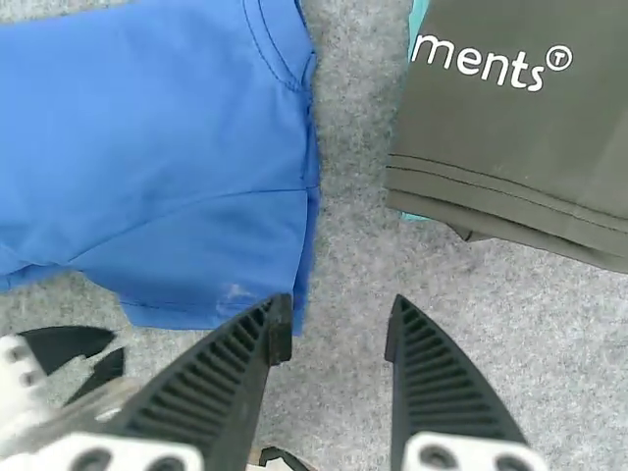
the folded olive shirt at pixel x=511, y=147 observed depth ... 22 centimeters.
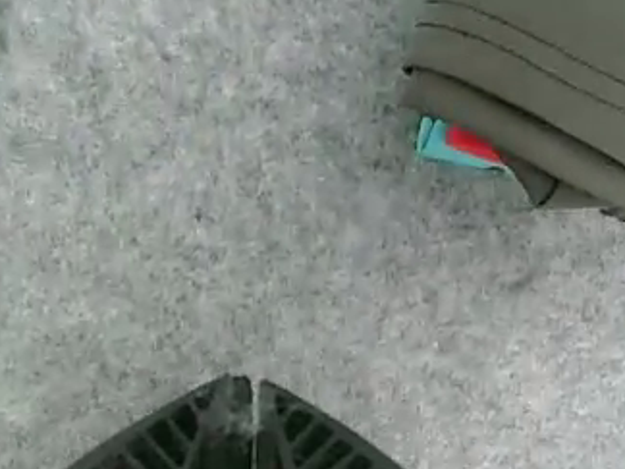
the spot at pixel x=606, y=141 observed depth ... 22 centimeters.
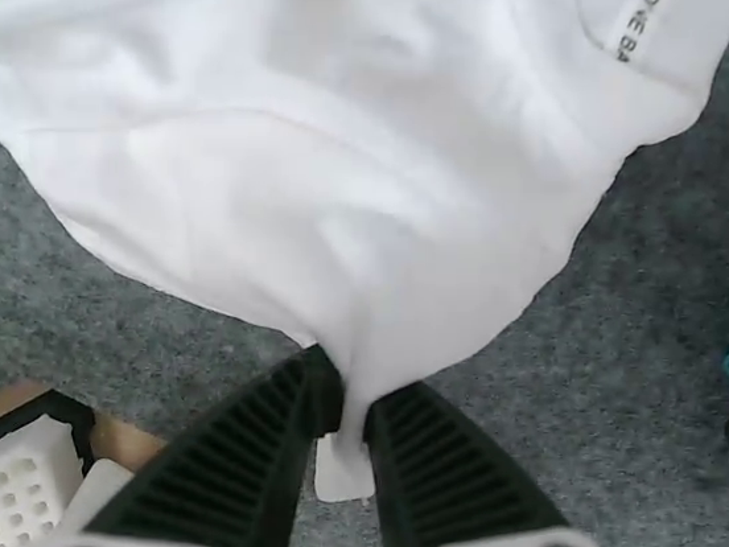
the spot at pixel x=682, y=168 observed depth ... 16 centimeters.
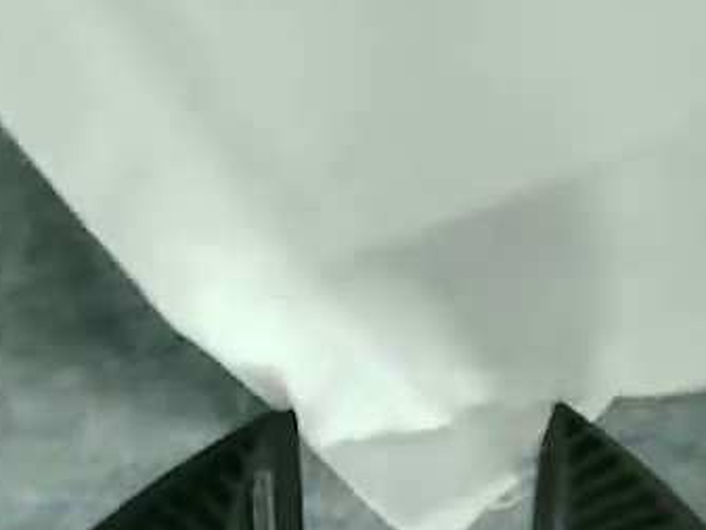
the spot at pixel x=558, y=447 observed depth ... 12 centimeters.
